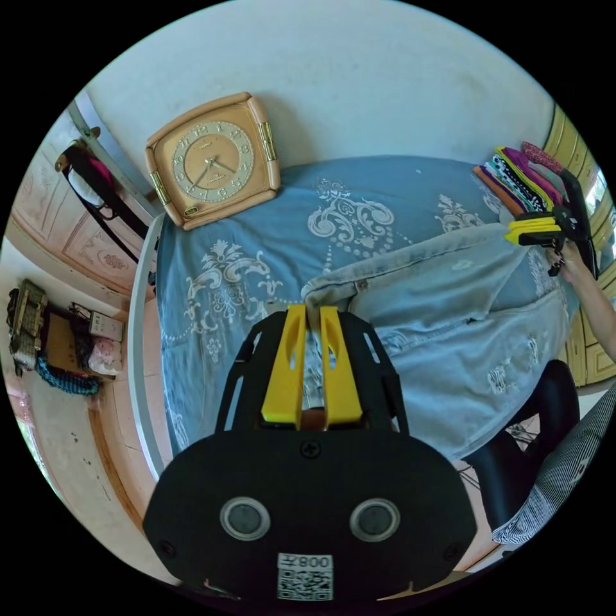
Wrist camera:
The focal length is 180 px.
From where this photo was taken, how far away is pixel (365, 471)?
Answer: 4.0 cm
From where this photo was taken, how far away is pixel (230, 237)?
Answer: 44.6 cm
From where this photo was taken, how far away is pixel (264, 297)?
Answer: 38.4 cm
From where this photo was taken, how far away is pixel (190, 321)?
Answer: 38.2 cm
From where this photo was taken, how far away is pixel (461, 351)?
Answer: 29.1 cm
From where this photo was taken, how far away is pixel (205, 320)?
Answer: 38.0 cm
